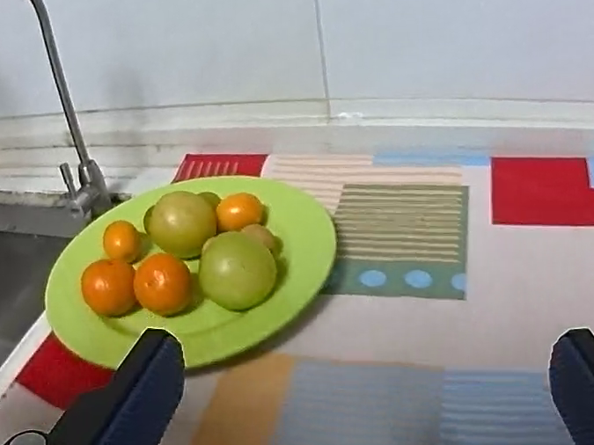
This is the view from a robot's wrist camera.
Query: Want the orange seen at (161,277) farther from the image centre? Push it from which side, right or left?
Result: right
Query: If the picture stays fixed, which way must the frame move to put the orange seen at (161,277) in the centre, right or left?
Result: left
